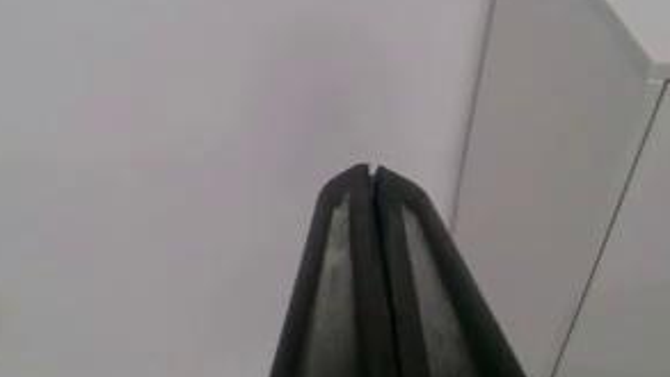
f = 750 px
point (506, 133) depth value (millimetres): 695
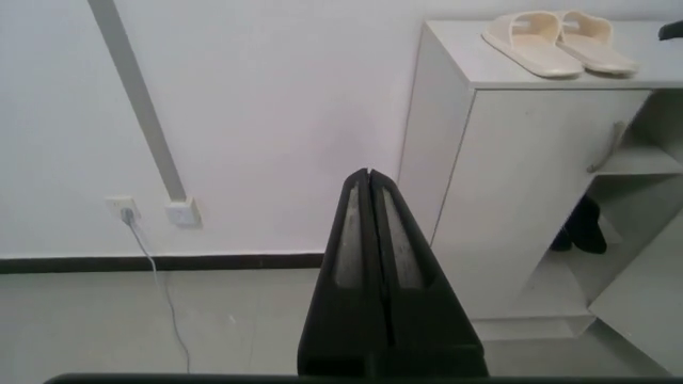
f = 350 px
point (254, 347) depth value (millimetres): 1085
